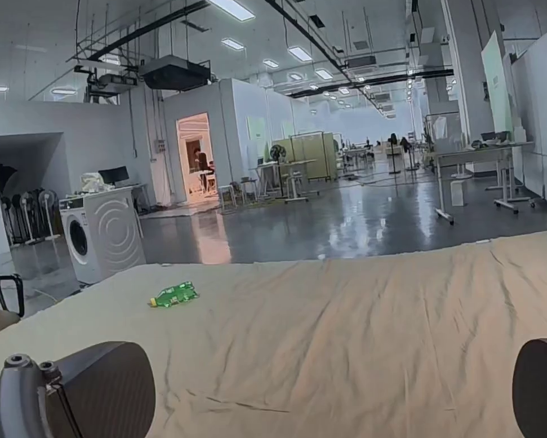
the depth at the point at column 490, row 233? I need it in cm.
Relative to the camera, the point at column 490, row 233 sits at a depth of 236.9 cm.
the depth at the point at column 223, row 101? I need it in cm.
Relative to the camera, the point at column 223, row 101 sits at a depth of 744.7 cm.
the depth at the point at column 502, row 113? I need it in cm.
Relative to the camera, the point at column 502, row 113 sits at a depth of 314.5 cm.
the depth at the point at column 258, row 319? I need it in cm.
Relative to the camera, the point at column 258, row 319 sits at a depth of 85.0 cm.
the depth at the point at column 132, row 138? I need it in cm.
Relative to the camera, the point at column 132, row 138 sits at a depth of 793.5 cm.
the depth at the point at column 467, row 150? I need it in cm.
Relative to the camera, the point at column 467, row 150 sits at a depth of 272.9 cm.
